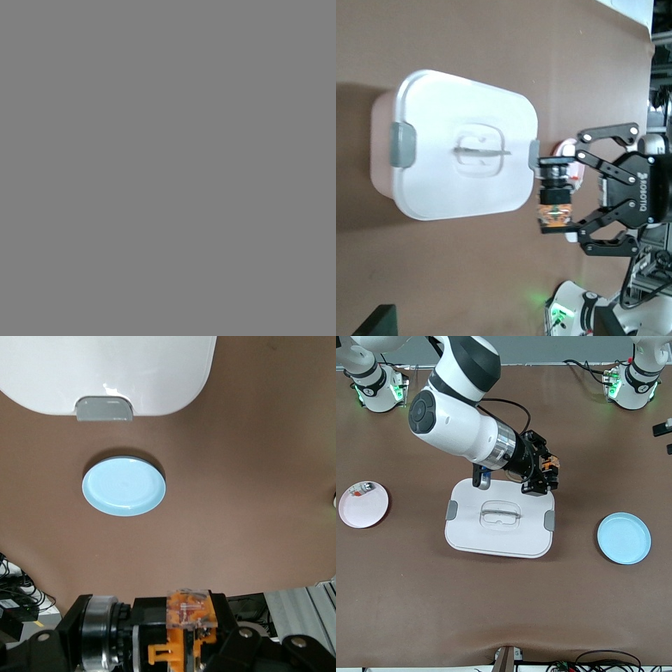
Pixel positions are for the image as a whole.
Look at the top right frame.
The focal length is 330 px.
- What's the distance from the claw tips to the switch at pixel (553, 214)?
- 0.161 meters
